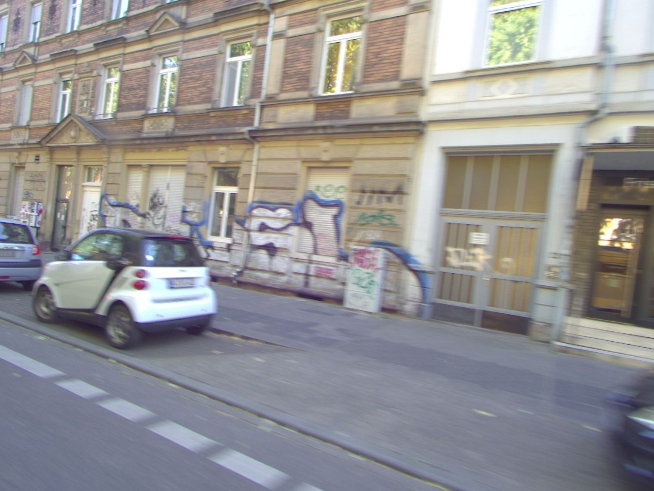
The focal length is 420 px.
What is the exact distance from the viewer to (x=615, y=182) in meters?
8.36

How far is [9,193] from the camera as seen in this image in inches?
756

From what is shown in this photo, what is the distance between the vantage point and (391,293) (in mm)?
10033

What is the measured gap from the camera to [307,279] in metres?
11.2

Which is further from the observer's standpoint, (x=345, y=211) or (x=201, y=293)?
(x=345, y=211)

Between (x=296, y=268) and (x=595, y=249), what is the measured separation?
262 inches

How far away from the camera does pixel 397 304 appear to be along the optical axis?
32.7 feet

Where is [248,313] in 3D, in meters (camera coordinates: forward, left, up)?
(8.31, 1.57, -1.31)

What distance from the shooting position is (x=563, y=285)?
27.3ft

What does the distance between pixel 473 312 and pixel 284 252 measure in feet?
16.2

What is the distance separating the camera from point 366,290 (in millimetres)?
9750

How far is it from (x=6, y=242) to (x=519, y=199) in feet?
37.1

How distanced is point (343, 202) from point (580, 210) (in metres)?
5.15

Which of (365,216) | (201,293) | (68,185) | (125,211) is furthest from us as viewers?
(68,185)

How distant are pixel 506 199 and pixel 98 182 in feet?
51.2

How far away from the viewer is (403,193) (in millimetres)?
10030

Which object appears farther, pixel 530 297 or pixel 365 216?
pixel 365 216

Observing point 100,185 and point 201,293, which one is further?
point 100,185

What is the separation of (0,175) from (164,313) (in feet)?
65.3

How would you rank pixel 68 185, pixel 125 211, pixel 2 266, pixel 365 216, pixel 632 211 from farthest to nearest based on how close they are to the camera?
pixel 68 185 > pixel 125 211 > pixel 365 216 > pixel 632 211 > pixel 2 266

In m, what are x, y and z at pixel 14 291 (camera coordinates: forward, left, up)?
(8.66, 6.71, -0.96)

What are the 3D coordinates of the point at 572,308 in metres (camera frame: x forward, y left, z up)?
(8.49, -4.71, -1.17)

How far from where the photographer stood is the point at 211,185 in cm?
1335
